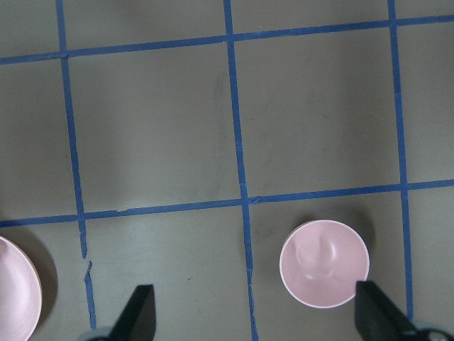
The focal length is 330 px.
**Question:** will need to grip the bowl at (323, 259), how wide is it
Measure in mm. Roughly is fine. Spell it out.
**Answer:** one hundred eighteen millimetres

